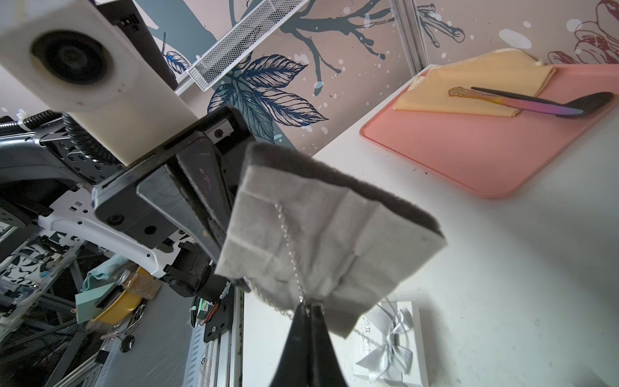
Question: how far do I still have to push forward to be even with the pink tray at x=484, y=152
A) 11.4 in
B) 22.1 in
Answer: A

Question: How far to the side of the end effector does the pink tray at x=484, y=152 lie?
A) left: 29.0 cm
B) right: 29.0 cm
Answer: B

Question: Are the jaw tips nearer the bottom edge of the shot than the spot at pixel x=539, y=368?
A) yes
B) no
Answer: B

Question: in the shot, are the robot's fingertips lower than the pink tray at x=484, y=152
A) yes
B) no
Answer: A

